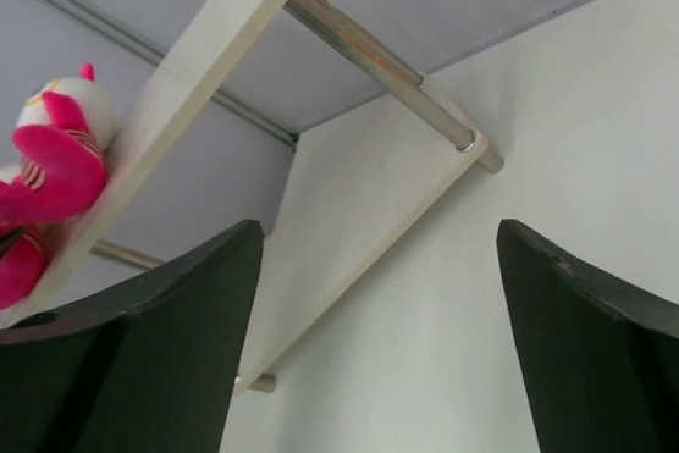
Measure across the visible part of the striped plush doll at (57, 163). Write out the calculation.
Actual size ≈ 27.3 cm
Endpoints: (8, 307), (91, 65)
Size in the image = sqrt((91 - 8)^2 + (307 - 65)^2) = 256 px
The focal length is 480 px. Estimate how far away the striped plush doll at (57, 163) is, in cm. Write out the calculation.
Distance from the camera = focal length * actual size / size in the image = 480 * 27.3 / 256 = 51.2 cm
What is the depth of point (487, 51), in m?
0.724
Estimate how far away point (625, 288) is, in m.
0.092
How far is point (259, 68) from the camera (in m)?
0.891
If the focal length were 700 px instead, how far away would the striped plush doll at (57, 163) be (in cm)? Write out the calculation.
Distance from the camera = focal length * actual size / size in the image = 700 * 27.3 / 256 = 74.6 cm
